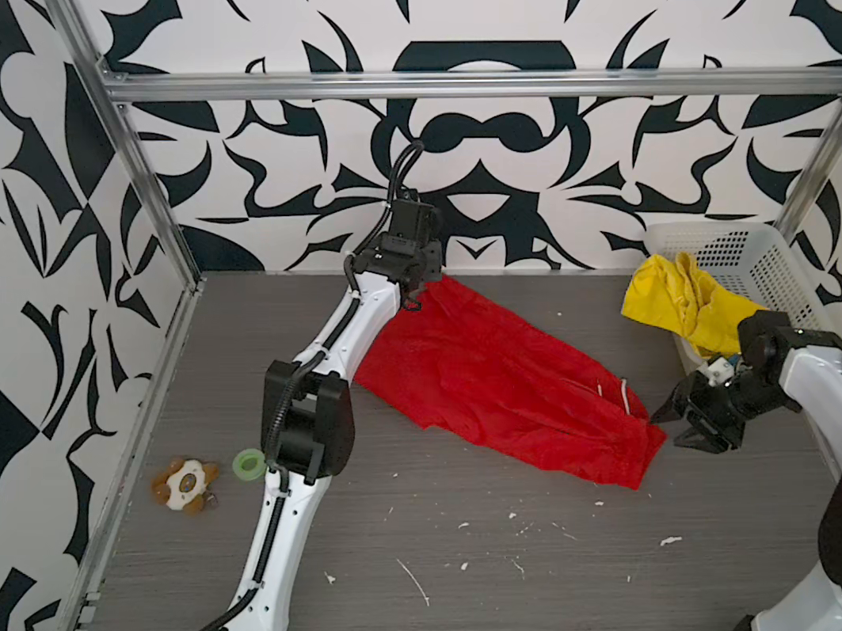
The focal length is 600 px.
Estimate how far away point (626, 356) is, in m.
1.103
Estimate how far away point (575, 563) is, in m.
0.869
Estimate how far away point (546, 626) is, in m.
0.814
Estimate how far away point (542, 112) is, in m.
1.026
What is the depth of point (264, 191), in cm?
113.3
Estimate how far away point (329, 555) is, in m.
0.877
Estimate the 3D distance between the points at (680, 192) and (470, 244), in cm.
42.1
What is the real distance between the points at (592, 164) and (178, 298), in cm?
88.4
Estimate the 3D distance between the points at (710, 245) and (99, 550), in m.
1.225
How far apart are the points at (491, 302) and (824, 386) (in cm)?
68.0
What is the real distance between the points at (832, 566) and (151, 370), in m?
1.120
